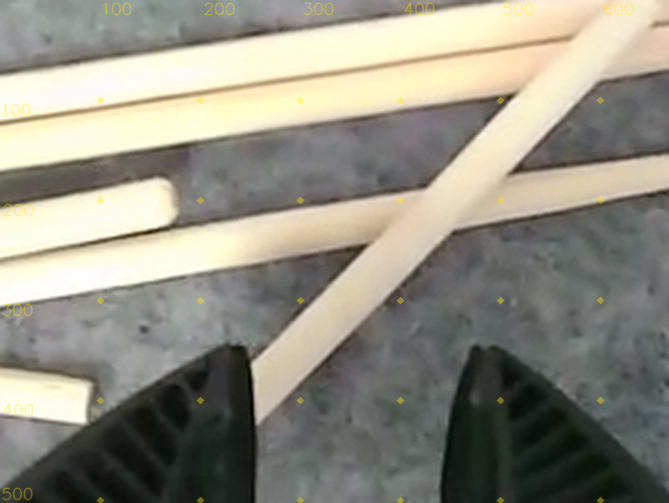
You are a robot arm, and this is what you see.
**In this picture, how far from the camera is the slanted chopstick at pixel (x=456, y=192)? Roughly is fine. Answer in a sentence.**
The slanted chopstick at pixel (x=456, y=192) is at a depth of 13 cm.

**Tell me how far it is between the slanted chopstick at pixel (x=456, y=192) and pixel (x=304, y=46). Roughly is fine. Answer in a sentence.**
The 3D distance between the slanted chopstick at pixel (x=456, y=192) and pixel (x=304, y=46) comes to 3 cm.

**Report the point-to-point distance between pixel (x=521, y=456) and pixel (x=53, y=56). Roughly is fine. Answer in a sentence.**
A straight line from pixel (x=521, y=456) to pixel (x=53, y=56) would be 7 cm long.

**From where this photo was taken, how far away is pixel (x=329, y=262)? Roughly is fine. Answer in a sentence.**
Pixel (x=329, y=262) appears at a camera distance of 14 cm.

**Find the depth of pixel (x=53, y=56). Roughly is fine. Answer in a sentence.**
Looking through the camera, pixel (x=53, y=56) is about 14 cm away.

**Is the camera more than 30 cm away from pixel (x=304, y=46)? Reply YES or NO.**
NO

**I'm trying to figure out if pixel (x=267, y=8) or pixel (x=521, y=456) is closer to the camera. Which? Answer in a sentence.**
Of the two, pixel (x=267, y=8) and pixel (x=521, y=456), the one nearest the camera is pixel (x=521, y=456).

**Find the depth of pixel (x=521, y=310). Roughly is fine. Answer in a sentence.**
Seen from the camera, pixel (x=521, y=310) lies at a depth of 14 cm.

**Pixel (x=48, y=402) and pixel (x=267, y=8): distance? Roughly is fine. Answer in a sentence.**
Pixel (x=48, y=402) and pixel (x=267, y=8) are 6 cm apart.

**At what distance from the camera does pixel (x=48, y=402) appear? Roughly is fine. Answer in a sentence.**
Along the camera's viewing axis, pixel (x=48, y=402) is 14 cm out.

